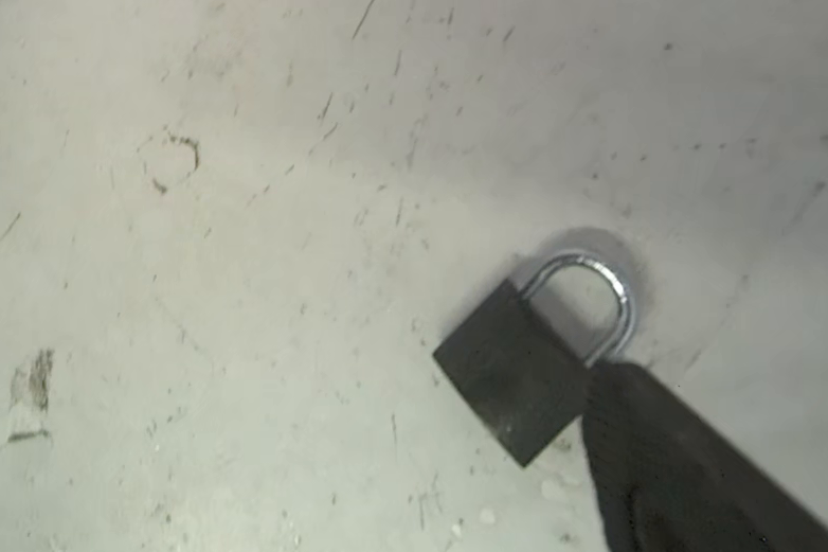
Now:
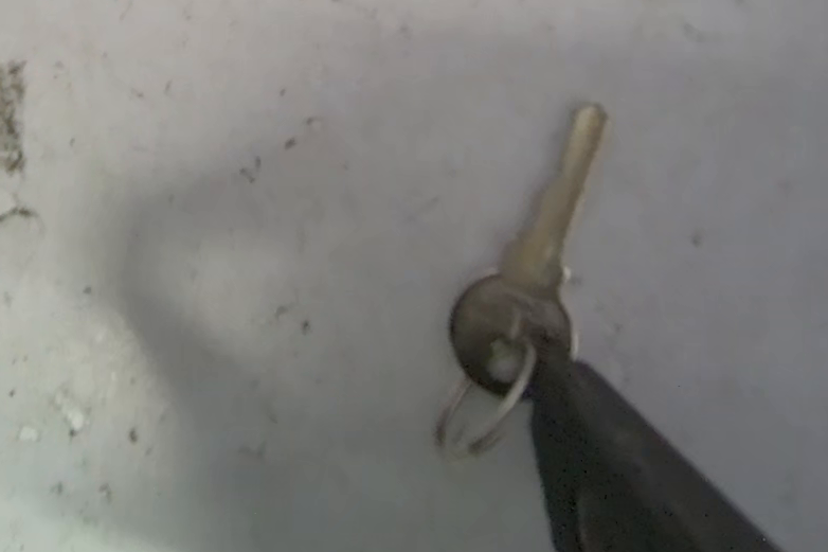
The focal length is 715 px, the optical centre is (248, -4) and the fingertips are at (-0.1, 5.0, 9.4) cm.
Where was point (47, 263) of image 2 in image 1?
[53, 463]
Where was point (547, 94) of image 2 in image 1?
[279, 416]
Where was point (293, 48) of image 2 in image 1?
[176, 369]
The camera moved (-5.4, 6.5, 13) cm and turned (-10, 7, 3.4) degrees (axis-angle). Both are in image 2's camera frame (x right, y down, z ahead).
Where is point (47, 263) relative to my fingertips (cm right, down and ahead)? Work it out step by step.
Match in image 1: (53, 463)
Lens distortion: small, but non-square pixels can throw off triangulation
Estimated depth ≈ 12.3 cm
Right of the camera ≈ -3.5 cm
Down from the camera ≈ 4.3 cm
Offset = (right, down, depth) - fingertips = (-3.5, 4.3, 12.3) - (-0.1, 5.0, 9.4) = (-3.4, -0.7, 2.9) cm
Would the fingertips close on that exact spot? no
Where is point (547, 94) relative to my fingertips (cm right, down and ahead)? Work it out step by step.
Match in image 1: (279, 416)
Lens distortion: small
Corrected for the turn = (279, 416) rotated by (10, -7, -3.4) degrees = (212, 263)
Shift in x = 212 - 547 = -335 px
Pixels from centre = 212 - 248 = -36 px
Depth = (focal length · move right - pixels from centre · move ahead) / shift = (715 · (-5.4) - (-36) · 13) / (-335) = (-3861 - (-468)) / (-335) = -3393 / (-335) = 10.1 cm
Right of the camera = (x - centre x) · depth / focal length = (547 - 248) · 10.1 / 715 = 4.2 cm
Down from the camera = (y - centre y) · depth / focal length = (94 - (-4)) · 10.1 / 715 = 1.4 cm
Offset = (right, down, depth) - fingertips = (4.2, 1.4, 10.1) - (-0.1, 5.0, 9.4) = (4.3, -3.6, 0.7) cm
Would the fingertips close on that exact spot? no
